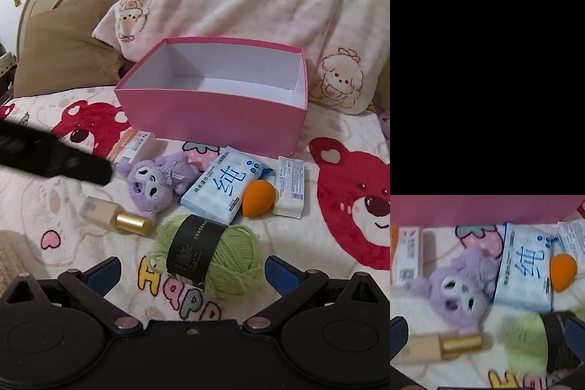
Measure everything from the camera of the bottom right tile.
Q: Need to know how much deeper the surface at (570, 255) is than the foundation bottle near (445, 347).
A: Approx. 59 millimeters
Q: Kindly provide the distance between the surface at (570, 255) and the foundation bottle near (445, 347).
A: Approx. 203 millimeters
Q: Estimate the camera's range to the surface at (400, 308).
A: Approx. 295 millimeters
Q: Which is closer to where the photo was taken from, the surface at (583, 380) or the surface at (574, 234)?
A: The surface at (583, 380)
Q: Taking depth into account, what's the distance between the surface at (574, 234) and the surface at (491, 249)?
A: Approx. 128 millimeters
